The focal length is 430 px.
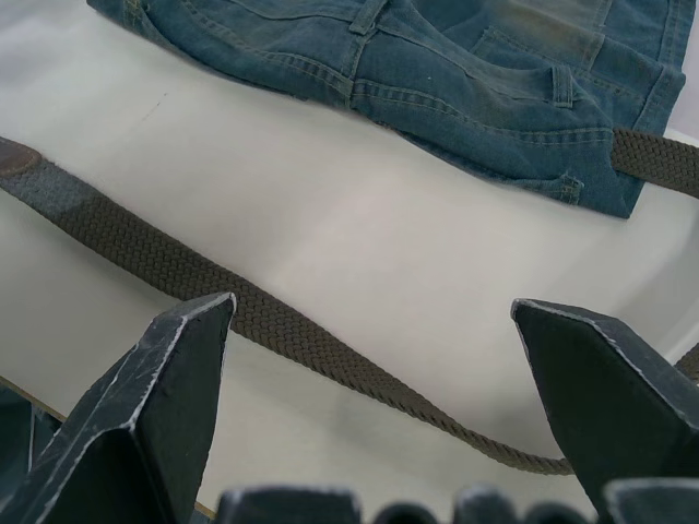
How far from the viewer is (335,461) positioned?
19.1 centimetres

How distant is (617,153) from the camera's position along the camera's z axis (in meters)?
0.28

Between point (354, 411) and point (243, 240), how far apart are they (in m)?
0.11

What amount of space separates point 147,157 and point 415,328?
0.19 meters

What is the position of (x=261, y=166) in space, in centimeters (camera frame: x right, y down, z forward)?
(-5.5, -6.0, 26.4)

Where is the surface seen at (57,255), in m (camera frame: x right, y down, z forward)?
(-0.155, -0.004, 0.224)

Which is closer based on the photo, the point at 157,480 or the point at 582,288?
the point at 157,480

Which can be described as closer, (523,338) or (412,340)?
(523,338)

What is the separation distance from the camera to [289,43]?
0.30m

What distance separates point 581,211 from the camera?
265 millimetres

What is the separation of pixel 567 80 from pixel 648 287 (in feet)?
0.53

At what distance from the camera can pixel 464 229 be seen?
0.830 ft

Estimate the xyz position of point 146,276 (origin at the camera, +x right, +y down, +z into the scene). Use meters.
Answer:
(-0.106, 0.007, 0.221)

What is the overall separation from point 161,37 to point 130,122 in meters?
0.08

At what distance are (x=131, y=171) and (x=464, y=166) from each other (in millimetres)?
203

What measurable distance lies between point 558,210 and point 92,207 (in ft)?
0.90

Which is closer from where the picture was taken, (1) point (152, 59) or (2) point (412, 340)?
(2) point (412, 340)

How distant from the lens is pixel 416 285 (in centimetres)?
23.4

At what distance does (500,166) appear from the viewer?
0.27m

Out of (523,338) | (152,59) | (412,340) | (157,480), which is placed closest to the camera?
(157,480)

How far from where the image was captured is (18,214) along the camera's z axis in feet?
0.76

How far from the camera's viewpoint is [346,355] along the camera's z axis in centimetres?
21.0

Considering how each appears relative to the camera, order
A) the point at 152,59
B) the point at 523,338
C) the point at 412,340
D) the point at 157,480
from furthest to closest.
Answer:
the point at 152,59 → the point at 412,340 → the point at 523,338 → the point at 157,480
